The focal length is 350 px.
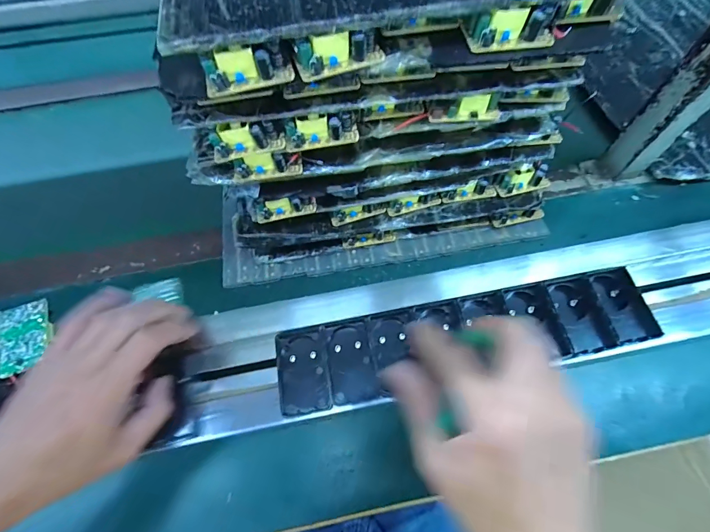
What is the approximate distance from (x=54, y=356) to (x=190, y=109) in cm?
21.6

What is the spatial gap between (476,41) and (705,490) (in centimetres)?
49.5

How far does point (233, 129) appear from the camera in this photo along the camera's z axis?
29.6cm

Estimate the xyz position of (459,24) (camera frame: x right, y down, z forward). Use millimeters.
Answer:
(83, -192, 279)

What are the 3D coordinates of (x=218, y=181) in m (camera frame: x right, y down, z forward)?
(-0.129, -0.080, 0.332)

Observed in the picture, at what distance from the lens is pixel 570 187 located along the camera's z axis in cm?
46.8

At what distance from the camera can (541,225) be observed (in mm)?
431

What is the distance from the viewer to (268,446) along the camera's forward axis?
1.527 feet

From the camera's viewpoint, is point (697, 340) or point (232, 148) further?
point (697, 340)

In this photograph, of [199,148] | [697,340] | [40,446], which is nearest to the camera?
[40,446]

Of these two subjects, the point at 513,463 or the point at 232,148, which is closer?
the point at 513,463

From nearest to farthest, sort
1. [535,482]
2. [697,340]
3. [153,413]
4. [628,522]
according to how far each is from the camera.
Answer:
[535,482]
[153,413]
[697,340]
[628,522]

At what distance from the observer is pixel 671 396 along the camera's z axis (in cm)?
35.7

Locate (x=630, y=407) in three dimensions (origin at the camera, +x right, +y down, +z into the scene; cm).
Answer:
(27.8, 14.3, 35.4)

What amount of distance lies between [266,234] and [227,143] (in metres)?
0.123

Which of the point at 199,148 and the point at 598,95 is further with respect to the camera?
the point at 598,95

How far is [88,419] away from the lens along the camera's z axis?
24.4 cm

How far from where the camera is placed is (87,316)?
0.273 m

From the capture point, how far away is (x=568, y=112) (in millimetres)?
508

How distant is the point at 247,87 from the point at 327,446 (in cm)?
45.5

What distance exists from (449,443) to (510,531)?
52 millimetres

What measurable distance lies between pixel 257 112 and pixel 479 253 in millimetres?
294

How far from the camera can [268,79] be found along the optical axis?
255 mm
